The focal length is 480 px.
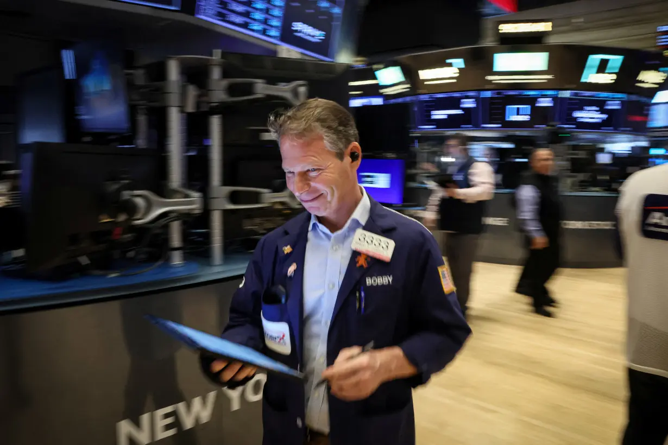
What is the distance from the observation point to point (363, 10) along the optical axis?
7.93 m

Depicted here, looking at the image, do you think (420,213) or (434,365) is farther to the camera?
(420,213)

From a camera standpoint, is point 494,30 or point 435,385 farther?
point 494,30

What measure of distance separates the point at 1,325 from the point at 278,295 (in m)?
1.05

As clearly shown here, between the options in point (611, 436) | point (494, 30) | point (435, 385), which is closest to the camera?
point (611, 436)

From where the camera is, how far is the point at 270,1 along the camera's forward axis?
11.8 feet

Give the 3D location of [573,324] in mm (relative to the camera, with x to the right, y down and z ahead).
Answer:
(2413, 1025, 4855)

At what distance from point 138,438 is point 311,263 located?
50.9 inches

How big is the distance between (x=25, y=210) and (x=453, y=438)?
2416 mm

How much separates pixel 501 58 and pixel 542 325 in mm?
4354

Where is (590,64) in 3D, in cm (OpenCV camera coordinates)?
(389, -240, 734)

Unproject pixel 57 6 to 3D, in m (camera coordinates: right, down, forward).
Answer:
(-1.81, -1.41, 3.16)

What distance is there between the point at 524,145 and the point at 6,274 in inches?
315

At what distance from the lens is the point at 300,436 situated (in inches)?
47.8

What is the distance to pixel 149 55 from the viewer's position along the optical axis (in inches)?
149

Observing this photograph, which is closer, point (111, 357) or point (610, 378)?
point (111, 357)

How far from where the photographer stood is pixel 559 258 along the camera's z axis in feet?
16.7

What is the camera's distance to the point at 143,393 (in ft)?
6.42

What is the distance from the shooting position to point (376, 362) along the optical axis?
40.3 inches

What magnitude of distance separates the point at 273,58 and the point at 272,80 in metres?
0.11

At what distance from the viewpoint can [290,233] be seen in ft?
4.27

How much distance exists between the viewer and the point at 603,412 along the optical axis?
3072 millimetres

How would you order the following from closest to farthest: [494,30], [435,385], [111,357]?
[111,357] < [435,385] < [494,30]
